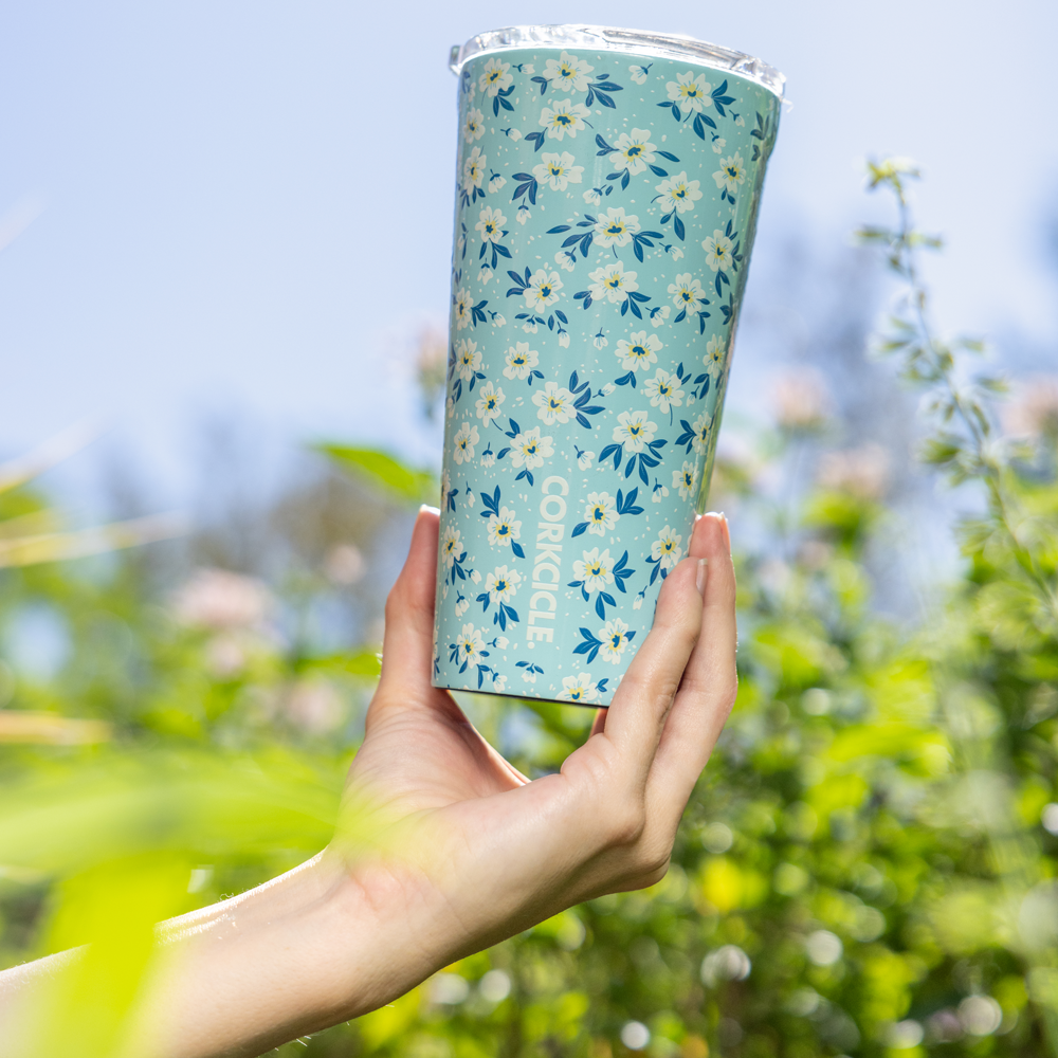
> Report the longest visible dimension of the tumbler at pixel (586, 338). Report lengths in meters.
0.172 meters
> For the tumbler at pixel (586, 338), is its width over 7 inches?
no
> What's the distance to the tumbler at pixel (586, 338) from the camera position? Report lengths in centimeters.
38.2 centimeters
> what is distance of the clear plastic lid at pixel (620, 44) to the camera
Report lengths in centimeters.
37.8 centimeters
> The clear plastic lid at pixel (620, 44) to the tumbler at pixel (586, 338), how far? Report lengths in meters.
0.073 meters
